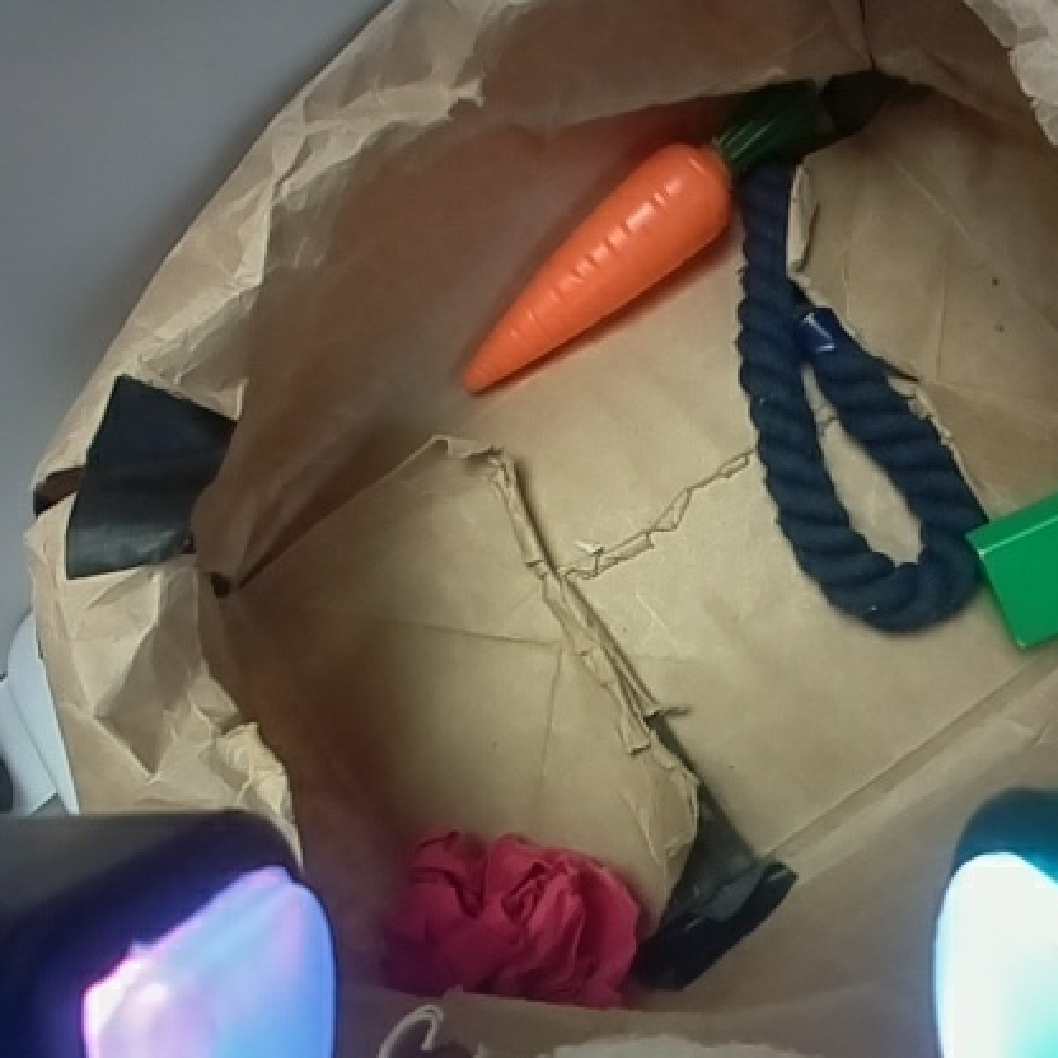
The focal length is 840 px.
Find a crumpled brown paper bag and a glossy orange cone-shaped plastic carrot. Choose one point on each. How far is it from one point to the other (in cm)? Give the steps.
Crumpled brown paper bag: pixel (296, 413), depth ≈ 24.2 cm
Glossy orange cone-shaped plastic carrot: pixel (604, 263), depth ≈ 24.1 cm
Offset in the image plane ≈ 9.9 cm
Depth offset = 24.2 - 24.1 = 0.1 cm
Distance = sqrt(offset in the image plane^2 + depth offset^2) = sqrt(9.9^2 + 0.1^2) = 9.9 cm
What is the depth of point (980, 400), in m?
0.235
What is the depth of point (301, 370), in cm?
23.2
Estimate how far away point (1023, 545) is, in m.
0.201
